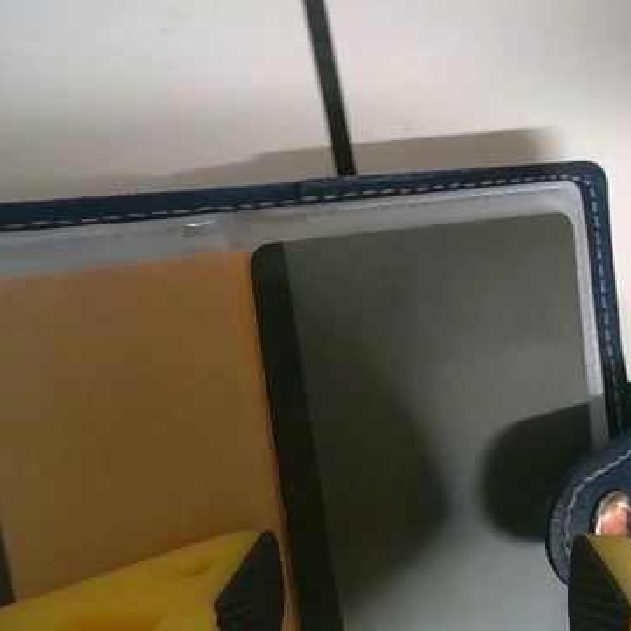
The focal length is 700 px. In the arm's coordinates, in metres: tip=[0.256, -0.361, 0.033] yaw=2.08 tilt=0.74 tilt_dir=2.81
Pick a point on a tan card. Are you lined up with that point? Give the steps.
Tan card: pixel (104, 414)
Going straight down, the gripper lands at: (390, 546)
Error right in the picture ≈ -0.038 m
Error up in the picture ≈ 0.022 m
Picture right, in the arm's axes = (cos(yaw), sin(yaw)) = (cos(2.08), sin(2.08)) = (-0.487, 0.873)
Picture up, in the arm's axes = (-sin(yaw), cos(yaw)) = (-0.873, -0.487)
Move = error right × picture right + error up × picture up = -0.038 × (-0.487, 0.873) + 0.022 × (-0.873, -0.487) = (-0.001, -0.044) m
New position = tip + move = (0.256, -0.361) + (-0.001, -0.044) = (0.255, -0.405) m
Distance to move = √((-0.001)² + (-0.044)²) = 0.044 m
Lined up (within 0.02 m)? 0.044 ≥ 0.02, so no
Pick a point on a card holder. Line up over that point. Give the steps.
Card holder: pixel (603, 291)
Going straight down, the gripper lands at: (390, 546)
Error right in the picture ≈ 0.043 m
Error up in the picture ≈ 0.038 m
Picture right, in the arm's axes = (cos(yaw), sin(yaw)) = (cos(2.08), sin(2.08)) = (-0.487, 0.873)
Picture up, in the arm's axes = (-sin(yaw), cos(yaw)) = (-0.873, -0.487)
Move = error right × picture right + error up × picture up = 0.043 × (-0.487, 0.873) + 0.038 × (-0.873, -0.487) = (-0.054, 0.019) m
New position = tip + move = (0.256, -0.361) + (-0.054, 0.019) = (0.202, -0.342) m
Distance to move = √((-0.054)² + 0.019²) = 0.057 m
Lined up before the move (within 0.02 m)? 0.057 ≥ 0.02, so no
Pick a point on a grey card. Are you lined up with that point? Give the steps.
Grey card: pixel (437, 397)
Going straight down, the gripper lands at: (390, 546)
Error right in the picture ≈ 0.009 m
Error up in the picture ≈ 0.022 m
Picture right, in the arm's axes = (cos(yaw), sin(yaw)) = (cos(2.08), sin(2.08)) = (-0.487, 0.873)
Picture up, in the arm's axes = (-sin(yaw), cos(yaw)) = (-0.873, -0.487)
Move = error right × picture right + error up × picture up = 0.009 × (-0.487, 0.873) + 0.022 × (-0.873, -0.487) = (-0.024, -0.003) m
New position = tip + move = (0.256, -0.361) + (-0.024, -0.003) = (0.232, -0.364) m
Distance to move = √((-0.024)² + (-0.003)²) = 0.024 m
Lined up (within 0.02 m)? 0.024 ≥ 0.02, so no
